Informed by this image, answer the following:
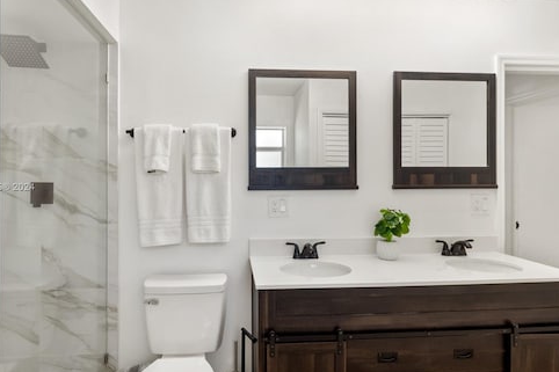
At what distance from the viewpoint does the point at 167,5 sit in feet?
6.22

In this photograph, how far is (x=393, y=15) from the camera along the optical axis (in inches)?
81.1

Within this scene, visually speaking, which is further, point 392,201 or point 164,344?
point 392,201

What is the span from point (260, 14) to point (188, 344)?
1826mm

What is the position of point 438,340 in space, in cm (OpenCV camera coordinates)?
(69, 68, 156)

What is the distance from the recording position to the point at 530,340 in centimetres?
160

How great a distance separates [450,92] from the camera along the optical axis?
210cm

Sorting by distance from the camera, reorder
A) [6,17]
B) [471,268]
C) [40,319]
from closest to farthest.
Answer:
1. [6,17]
2. [40,319]
3. [471,268]

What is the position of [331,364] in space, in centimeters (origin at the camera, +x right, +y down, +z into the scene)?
(21, 75, 146)

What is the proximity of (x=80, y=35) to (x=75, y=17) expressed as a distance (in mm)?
83

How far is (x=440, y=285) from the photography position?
1552 millimetres

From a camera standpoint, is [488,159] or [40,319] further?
[488,159]

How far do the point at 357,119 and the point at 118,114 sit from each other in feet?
4.45

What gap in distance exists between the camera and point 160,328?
167 centimetres

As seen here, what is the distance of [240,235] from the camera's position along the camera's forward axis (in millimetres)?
1950

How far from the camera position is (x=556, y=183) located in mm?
3131

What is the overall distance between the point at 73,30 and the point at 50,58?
22 cm

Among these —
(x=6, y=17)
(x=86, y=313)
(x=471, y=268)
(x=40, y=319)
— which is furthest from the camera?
(x=471, y=268)

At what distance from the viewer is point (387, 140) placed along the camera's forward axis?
81.3 inches

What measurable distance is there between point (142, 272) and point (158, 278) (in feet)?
0.49

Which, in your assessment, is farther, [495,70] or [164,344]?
[495,70]

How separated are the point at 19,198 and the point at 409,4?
2.23 meters

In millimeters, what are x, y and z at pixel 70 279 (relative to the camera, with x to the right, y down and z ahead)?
(-984, 441, 1548)
